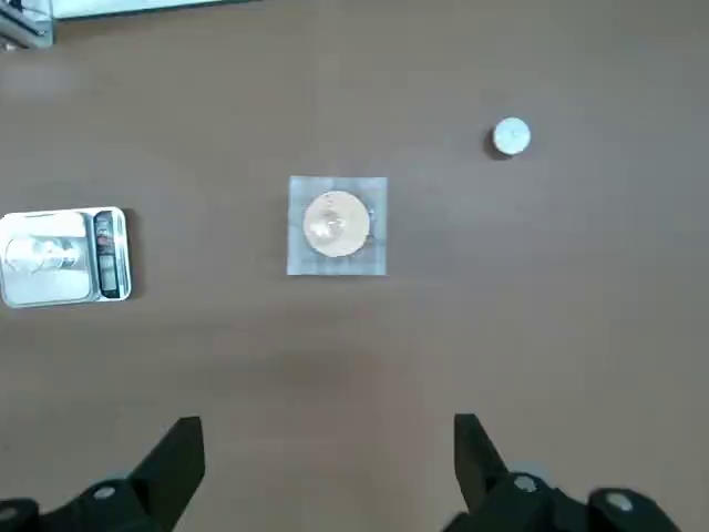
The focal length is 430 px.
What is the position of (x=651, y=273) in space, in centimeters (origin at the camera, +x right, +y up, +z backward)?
(45.1, -0.8, -64.9)

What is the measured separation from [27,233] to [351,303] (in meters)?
0.518

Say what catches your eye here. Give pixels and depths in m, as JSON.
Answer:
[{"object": "balance", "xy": [67, 254], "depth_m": 0.662}]

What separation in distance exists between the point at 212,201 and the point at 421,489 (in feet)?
1.881

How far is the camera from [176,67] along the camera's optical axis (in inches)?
26.46

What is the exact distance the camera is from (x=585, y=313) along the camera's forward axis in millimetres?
659

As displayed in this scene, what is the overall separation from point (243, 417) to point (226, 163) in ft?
1.349

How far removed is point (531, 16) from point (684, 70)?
0.778 ft

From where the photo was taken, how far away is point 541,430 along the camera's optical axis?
0.674 metres

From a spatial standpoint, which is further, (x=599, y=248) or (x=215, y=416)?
(x=215, y=416)

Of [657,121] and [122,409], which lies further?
[122,409]

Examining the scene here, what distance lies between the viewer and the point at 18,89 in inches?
27.05

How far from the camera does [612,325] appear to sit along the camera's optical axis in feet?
2.156

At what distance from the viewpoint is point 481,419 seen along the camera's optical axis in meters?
0.678

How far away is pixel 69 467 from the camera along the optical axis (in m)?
0.723

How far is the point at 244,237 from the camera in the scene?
2.237 feet

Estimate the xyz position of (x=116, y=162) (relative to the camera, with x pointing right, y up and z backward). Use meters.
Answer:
(-0.385, 0.170, -0.686)
